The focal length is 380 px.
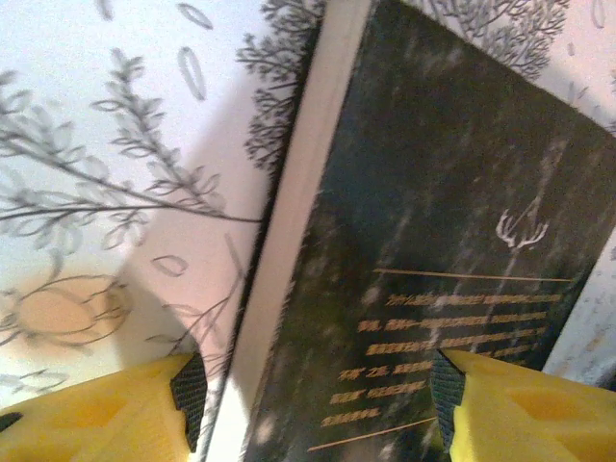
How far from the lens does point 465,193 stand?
92 mm

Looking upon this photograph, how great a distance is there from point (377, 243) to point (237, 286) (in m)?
0.035

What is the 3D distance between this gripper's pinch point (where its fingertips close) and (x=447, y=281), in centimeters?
4.1

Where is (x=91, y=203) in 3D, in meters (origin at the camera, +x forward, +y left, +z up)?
(0.069, 0.041, 0.005)

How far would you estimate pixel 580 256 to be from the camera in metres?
0.140

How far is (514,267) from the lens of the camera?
11.6 cm

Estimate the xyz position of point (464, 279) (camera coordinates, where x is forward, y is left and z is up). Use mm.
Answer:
(105, -43, -13)

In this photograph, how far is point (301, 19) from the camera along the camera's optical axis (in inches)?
2.95

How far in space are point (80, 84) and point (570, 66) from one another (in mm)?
139

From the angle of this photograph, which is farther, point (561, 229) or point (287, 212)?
point (561, 229)

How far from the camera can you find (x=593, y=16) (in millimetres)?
117

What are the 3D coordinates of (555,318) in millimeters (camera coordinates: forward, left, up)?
(150, -98, -35)

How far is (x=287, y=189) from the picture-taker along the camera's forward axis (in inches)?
3.15

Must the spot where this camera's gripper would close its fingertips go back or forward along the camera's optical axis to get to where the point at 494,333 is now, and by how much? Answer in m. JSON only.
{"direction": "forward", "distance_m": 0.032}

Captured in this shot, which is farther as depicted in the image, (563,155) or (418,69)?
(563,155)

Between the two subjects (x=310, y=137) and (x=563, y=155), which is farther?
(x=563, y=155)

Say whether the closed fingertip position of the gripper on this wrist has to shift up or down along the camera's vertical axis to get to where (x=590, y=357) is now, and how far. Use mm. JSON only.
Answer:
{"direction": "down", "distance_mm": 45}

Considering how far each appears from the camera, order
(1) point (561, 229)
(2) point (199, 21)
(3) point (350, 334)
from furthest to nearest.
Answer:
(1) point (561, 229) > (3) point (350, 334) > (2) point (199, 21)

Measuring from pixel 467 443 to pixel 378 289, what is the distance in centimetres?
3.5

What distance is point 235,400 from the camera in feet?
0.301

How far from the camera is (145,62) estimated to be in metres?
0.065

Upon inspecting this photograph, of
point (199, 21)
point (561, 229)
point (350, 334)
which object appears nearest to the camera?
point (199, 21)

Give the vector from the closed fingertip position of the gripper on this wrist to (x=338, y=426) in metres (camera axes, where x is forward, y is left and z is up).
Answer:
(0.007, -0.006, -0.019)

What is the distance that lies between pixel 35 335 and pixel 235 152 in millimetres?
53

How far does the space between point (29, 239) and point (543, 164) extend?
0.123 m

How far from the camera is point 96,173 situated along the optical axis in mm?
67

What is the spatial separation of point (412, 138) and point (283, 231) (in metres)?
0.033
